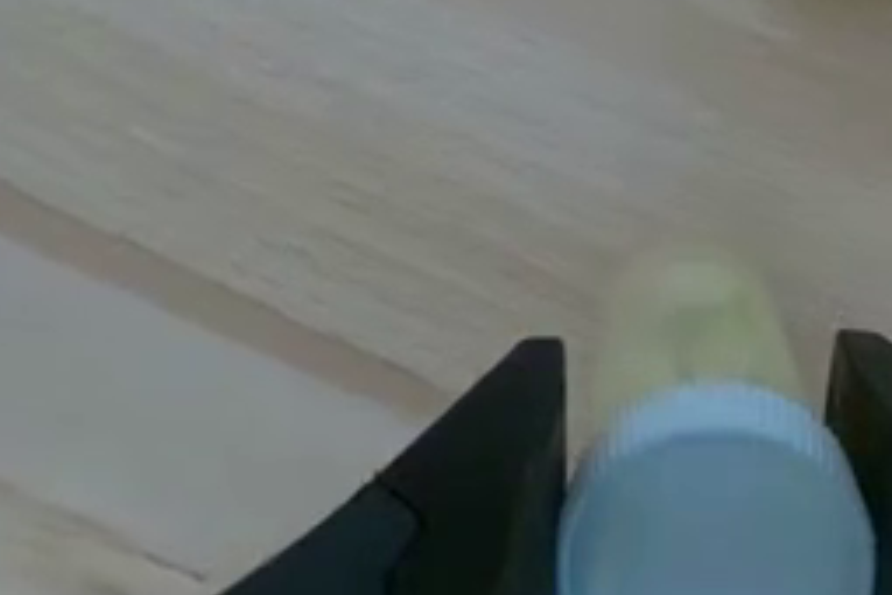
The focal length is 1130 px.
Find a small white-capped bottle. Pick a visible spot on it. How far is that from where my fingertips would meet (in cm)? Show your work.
Where the fingertips would meet: at (676, 386), depth ~ 10.9 cm
Small white-capped bottle: at (708, 558), depth ~ 8.6 cm
Ahead = object depth - fingertip depth = 8.6 - 10.9 = -2.3 cm
Right of the fingertips ~ 0.0 cm
Down from the fingertips ~ 0.9 cm
Distance = sqrt(ahead**2 + right**2 + down**2) = sqrt((-2.3)**2 + 0.0**2 + 0.9**2) = 2.5 cm
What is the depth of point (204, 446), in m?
0.21
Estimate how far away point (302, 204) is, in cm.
16.5
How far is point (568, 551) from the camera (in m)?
0.09
